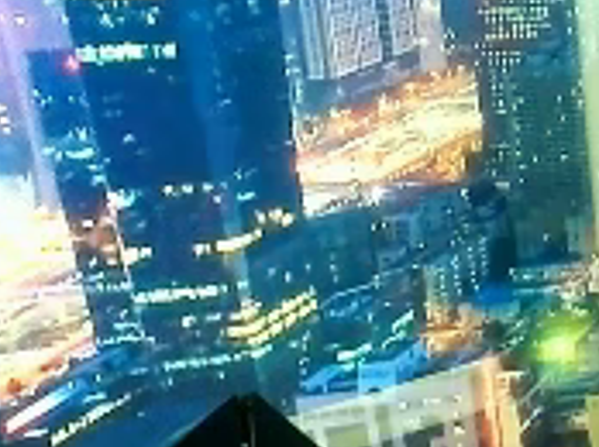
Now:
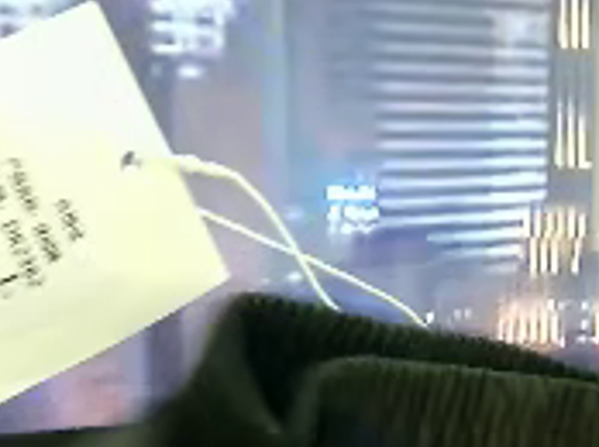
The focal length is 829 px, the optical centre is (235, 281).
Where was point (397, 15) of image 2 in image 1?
out of view
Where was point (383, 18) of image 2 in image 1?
out of view
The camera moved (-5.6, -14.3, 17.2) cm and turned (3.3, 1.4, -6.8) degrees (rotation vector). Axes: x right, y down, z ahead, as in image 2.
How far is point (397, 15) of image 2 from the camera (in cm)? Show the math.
Same point in image 1: out of view, so can't triangulate
Depth by eye: about 22.6 cm
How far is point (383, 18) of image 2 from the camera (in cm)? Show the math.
Same point in image 1: out of view, so can't triangulate
Depth by eye: about 22.5 cm
